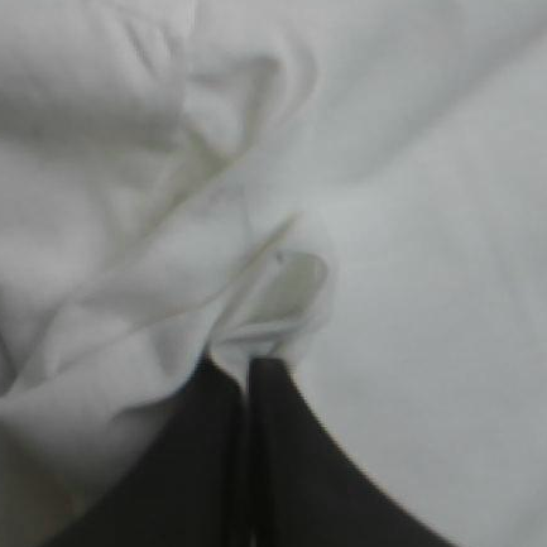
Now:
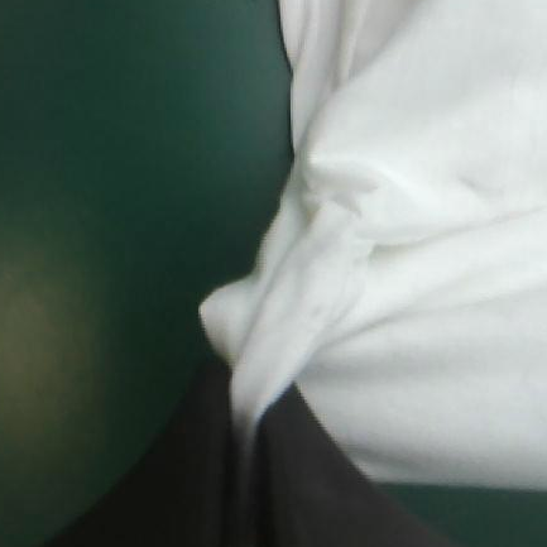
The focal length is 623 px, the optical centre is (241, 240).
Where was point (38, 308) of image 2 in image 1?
out of view
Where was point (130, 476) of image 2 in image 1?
on the gripper
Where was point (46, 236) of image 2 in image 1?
out of view
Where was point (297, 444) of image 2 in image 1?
on the gripper
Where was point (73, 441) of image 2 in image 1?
out of view
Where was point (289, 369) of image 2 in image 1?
moved
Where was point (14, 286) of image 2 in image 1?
out of view
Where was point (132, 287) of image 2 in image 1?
out of view
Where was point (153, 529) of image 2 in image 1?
on the gripper
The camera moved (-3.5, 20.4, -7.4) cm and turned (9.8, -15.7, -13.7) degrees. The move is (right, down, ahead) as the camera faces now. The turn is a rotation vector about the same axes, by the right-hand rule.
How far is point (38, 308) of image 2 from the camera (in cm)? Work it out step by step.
In image 1: out of view, so can't triangulate
Estimated depth ≈ 20.2 cm
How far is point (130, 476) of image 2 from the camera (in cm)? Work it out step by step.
In image 1: it moves with the camera, so can't triangulate
Estimated depth ≈ 7.8 cm
